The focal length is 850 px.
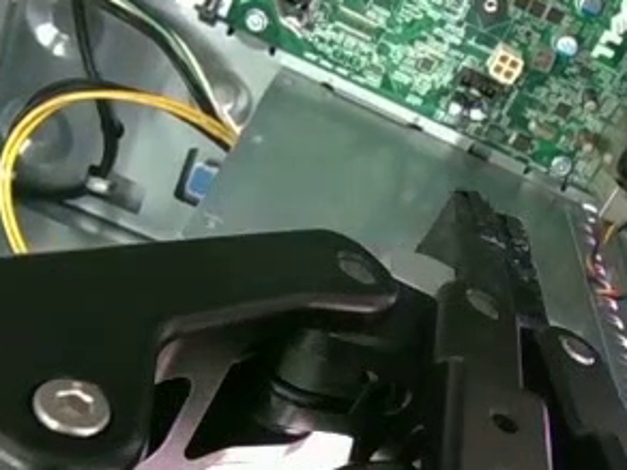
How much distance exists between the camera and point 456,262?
13.9cm

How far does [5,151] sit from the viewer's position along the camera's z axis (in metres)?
0.290

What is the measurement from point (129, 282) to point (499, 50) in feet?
0.805

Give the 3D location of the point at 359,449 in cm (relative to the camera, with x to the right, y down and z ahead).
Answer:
(0.6, 2.8, 10.8)

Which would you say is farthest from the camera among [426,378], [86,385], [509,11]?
[509,11]

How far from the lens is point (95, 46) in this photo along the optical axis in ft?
1.136

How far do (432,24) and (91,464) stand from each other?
0.270 m

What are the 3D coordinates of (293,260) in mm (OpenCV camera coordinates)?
(-2, 3, 112)

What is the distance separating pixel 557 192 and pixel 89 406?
0.289 metres

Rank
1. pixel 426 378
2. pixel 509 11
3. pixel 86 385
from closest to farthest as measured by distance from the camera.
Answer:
pixel 86 385 < pixel 426 378 < pixel 509 11

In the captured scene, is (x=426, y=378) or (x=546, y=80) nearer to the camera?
(x=426, y=378)

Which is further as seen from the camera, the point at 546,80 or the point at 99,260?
the point at 546,80

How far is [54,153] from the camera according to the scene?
14.55 inches

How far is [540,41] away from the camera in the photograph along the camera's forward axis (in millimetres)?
312

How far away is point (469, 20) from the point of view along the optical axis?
0.312 m

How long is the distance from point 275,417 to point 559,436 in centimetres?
3.7

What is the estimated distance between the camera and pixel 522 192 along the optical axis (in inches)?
13.14

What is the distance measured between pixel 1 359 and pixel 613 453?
6.6 cm

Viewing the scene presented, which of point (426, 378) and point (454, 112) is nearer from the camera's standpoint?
point (426, 378)

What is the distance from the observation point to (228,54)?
1.116 ft

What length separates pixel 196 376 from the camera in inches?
3.87

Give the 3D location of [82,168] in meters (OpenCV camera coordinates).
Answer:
(-0.095, -0.027, 0.371)

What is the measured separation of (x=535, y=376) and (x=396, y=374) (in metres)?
0.020
